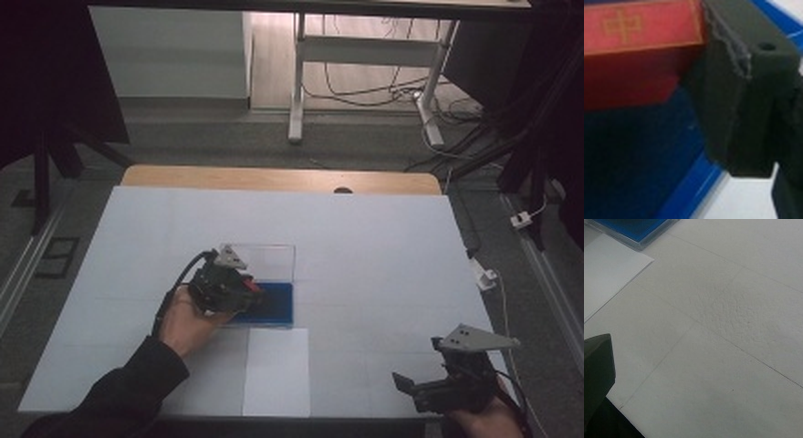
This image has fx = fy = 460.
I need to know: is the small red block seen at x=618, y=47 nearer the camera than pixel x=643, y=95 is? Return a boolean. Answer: true
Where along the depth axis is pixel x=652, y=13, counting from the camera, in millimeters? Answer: 100 millimeters
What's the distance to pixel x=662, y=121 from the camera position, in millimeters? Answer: 146 millimeters
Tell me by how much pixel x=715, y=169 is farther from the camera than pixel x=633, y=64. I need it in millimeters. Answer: 44 millimeters
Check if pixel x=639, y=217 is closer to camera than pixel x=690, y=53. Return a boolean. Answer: false
